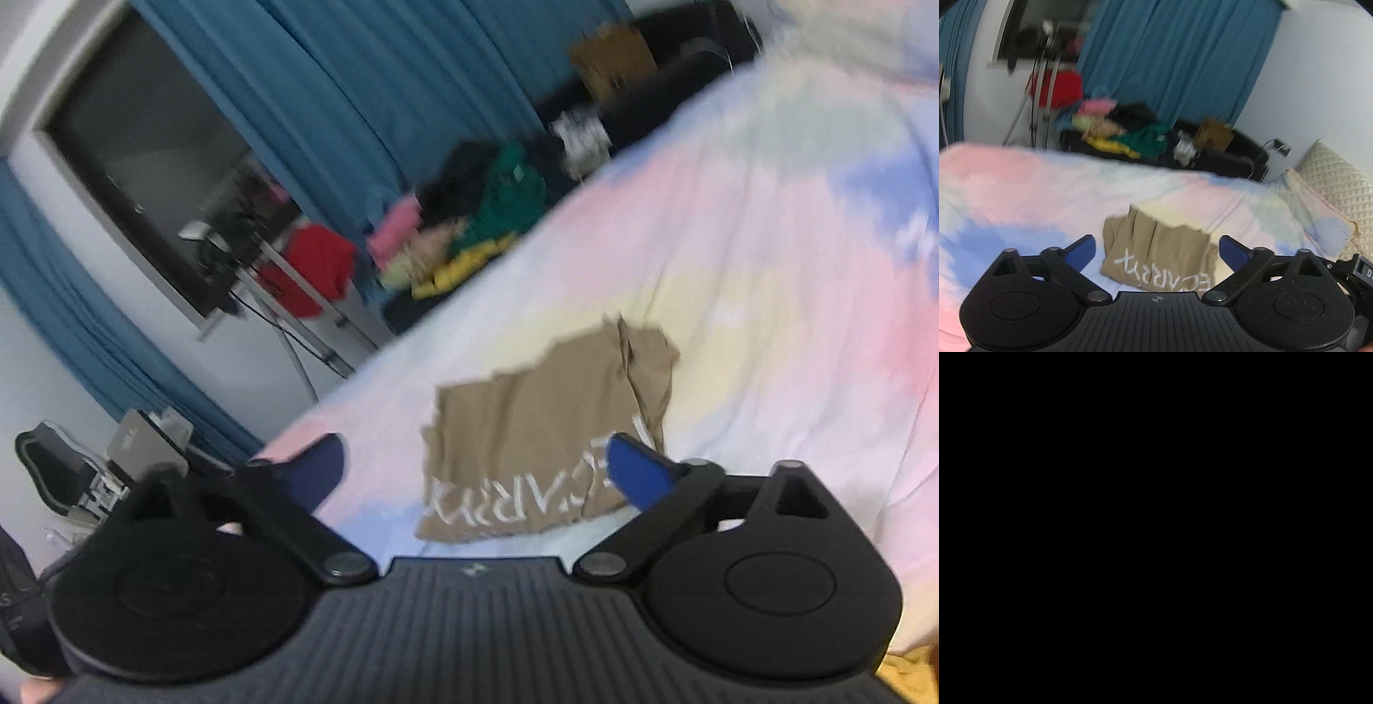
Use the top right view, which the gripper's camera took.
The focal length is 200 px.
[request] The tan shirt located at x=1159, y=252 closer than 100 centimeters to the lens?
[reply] Yes
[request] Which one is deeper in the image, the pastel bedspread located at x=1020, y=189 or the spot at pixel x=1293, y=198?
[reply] spot at pixel x=1293, y=198
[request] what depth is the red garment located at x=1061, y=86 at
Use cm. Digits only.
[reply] 103.9
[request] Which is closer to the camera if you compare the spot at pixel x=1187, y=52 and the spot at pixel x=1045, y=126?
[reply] spot at pixel x=1045, y=126
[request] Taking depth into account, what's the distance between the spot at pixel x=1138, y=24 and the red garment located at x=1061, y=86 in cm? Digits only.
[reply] 75.4
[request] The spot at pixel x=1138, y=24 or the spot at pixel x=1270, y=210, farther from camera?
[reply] spot at pixel x=1138, y=24
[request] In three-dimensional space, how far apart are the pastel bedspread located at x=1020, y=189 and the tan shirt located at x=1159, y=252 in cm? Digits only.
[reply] 38.8
